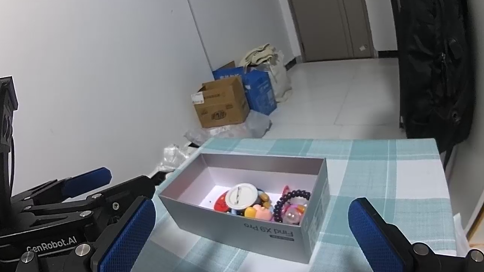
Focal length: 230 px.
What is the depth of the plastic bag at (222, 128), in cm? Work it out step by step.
True span ≈ 49.8 cm
Edge pixels: (185, 133), (270, 122)
Span in the image = √((270 - 185)² + (133 - 122)²) = 86 px
Distance from the camera = focal length × true span / span in the image = 230 × 49.8 / 86 = 133.2 cm
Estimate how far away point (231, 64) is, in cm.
162.8
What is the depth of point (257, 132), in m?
1.274
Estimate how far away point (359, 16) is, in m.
1.979
